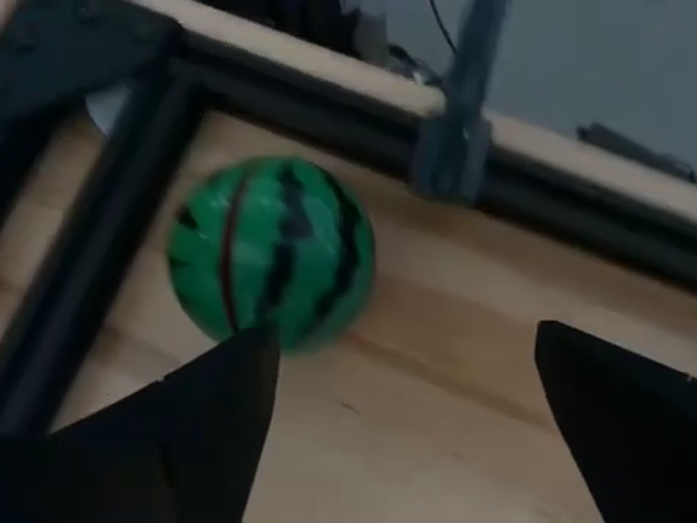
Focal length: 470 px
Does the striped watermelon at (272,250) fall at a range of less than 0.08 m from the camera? No.
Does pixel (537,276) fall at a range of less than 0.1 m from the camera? No.
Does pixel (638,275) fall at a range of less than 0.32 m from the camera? Yes.
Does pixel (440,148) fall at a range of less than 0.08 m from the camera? No.
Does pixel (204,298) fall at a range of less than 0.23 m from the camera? Yes.
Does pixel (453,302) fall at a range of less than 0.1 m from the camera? No.
